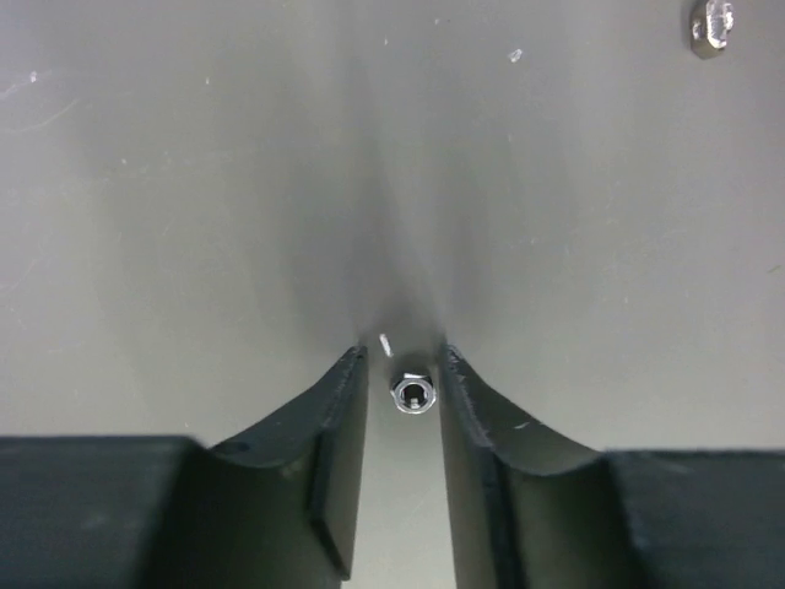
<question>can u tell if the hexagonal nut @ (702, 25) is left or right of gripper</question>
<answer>right</answer>
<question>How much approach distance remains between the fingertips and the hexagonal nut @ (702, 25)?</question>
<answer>0.050 m</answer>
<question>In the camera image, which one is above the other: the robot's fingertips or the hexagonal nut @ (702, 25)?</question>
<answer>the hexagonal nut @ (702, 25)</answer>
